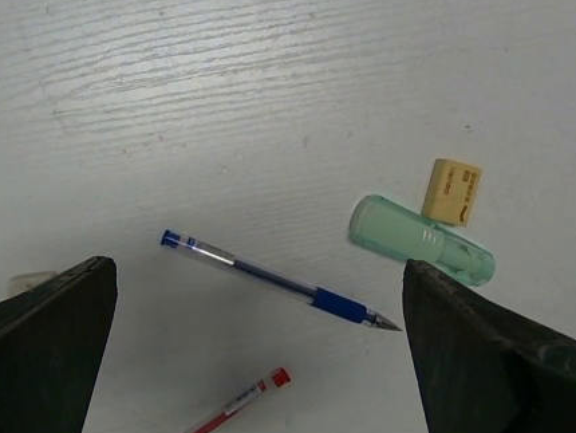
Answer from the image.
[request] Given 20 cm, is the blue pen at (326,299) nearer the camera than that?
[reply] No
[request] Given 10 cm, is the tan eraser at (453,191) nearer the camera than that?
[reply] No
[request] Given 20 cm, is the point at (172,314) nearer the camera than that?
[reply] No
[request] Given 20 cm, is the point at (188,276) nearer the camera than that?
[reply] No
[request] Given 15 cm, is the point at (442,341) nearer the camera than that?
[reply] Yes
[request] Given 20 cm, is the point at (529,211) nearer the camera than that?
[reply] No
